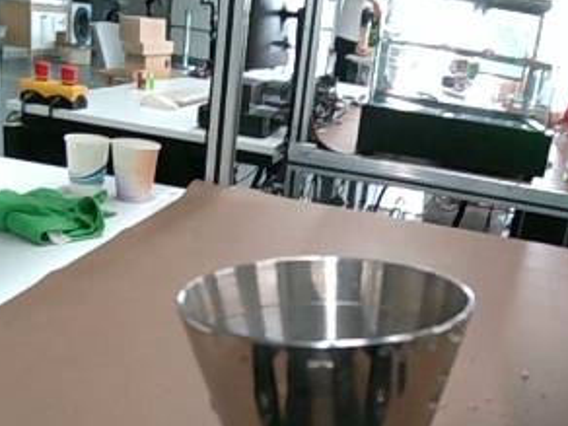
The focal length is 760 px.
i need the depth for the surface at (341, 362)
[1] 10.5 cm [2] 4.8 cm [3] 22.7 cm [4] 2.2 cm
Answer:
1
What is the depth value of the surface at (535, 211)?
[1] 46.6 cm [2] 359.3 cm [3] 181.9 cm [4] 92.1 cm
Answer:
3
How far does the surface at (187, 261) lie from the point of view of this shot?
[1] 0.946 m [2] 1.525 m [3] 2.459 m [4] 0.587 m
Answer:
1
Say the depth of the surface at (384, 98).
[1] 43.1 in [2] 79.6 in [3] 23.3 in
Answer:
2
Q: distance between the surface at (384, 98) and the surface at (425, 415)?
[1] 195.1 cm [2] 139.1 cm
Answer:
1
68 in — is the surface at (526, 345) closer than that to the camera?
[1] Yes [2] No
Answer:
1
